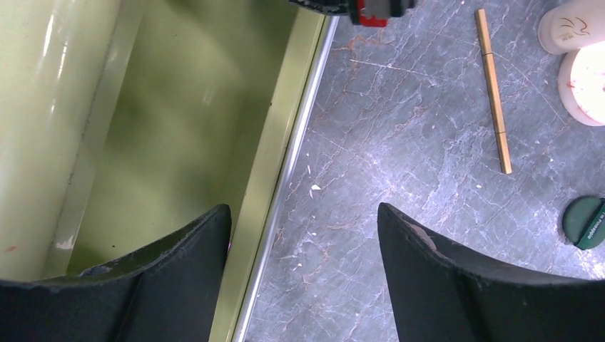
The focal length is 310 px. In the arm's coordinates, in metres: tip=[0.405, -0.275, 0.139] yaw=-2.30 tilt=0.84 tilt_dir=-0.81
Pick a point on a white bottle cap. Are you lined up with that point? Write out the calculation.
White bottle cap: at (583, 65)
Going straight down, the gripper lands at: (291, 186)
Error right in the image ≈ 0.270 m
Error up in the image ≈ 0.108 m
Image right, in the arm's axes = (cos(yaw), sin(yaw)) = (cos(-2.30), sin(-2.30)) = (-0.666, -0.746)
Image up, in the arm's axes = (-sin(yaw), cos(yaw)) = (0.746, -0.666)
Move = error right × image right + error up × image up = 0.270 × (-0.666, -0.746) + 0.108 × (0.746, -0.666) = (-0.099, -0.273) m
Target = tip + move = (0.405, -0.275) + (-0.099, -0.273) = (0.306, -0.548) m
Distance to move = √((-0.099)² + (-0.273)²) = 0.290 m
Lined up (within 0.02 m)? 0.290 ≥ 0.02, so no
